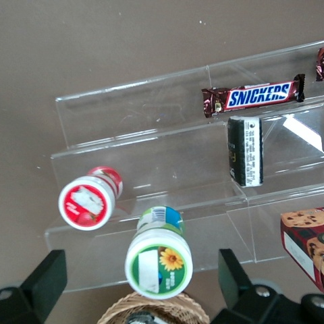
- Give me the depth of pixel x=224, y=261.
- roughly 12.3 centimeters
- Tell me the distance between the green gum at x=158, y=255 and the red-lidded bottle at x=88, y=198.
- roughly 9.8 centimeters
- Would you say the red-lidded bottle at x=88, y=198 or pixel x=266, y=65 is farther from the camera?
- pixel x=266, y=65
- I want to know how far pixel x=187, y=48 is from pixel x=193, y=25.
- roughly 3.5 centimeters
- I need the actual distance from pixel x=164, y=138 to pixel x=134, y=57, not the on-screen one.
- roughly 13.4 centimeters
